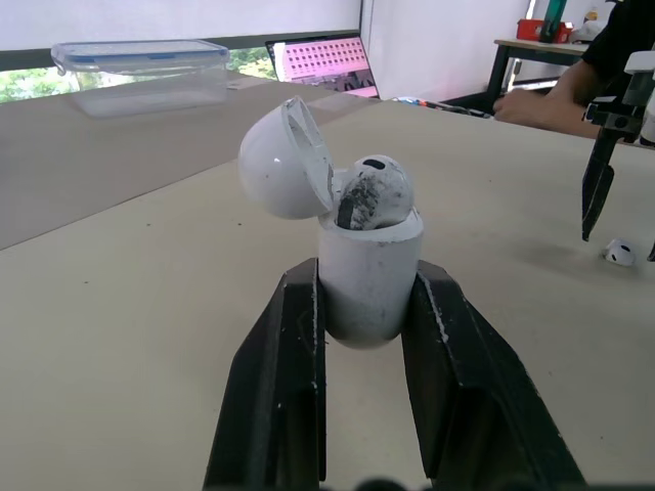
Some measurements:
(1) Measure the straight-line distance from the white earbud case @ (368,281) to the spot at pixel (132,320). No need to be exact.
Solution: Around 16 centimetres
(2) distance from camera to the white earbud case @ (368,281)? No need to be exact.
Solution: Around 7 centimetres
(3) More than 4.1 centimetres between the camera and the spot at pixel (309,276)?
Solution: Yes
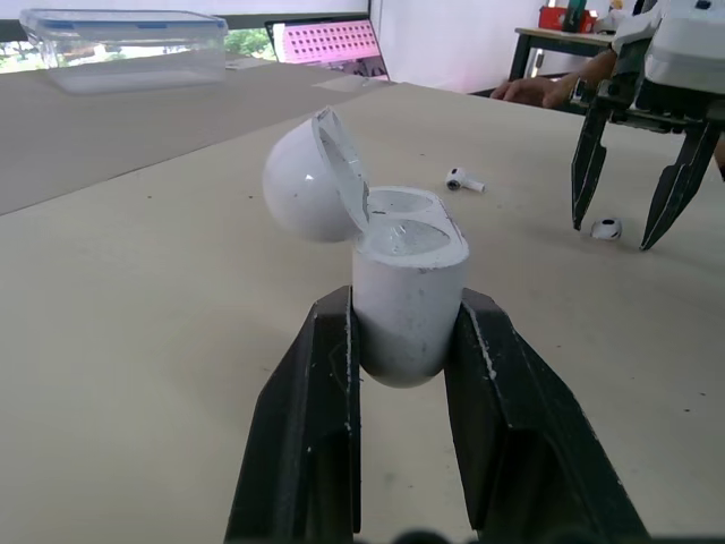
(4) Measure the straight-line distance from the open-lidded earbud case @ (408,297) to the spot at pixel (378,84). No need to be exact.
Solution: Around 64 centimetres
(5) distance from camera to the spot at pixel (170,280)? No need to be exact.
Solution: Around 20 centimetres
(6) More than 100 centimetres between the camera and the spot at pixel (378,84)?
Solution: No
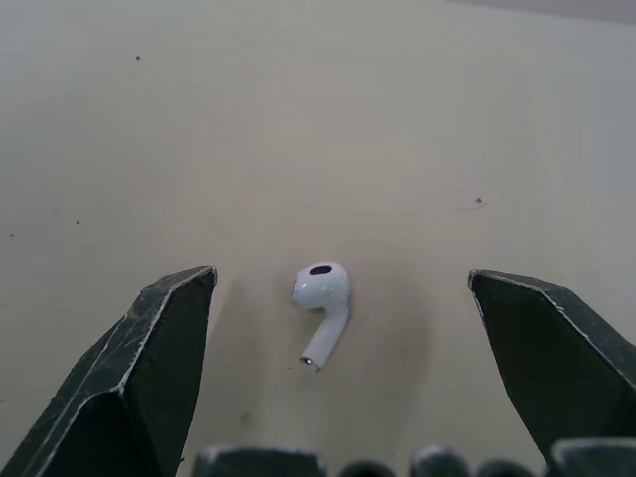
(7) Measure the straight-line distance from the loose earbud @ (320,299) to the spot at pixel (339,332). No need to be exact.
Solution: Around 1 centimetre
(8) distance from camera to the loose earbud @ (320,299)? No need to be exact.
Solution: Around 11 centimetres
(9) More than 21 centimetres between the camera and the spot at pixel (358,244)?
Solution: No
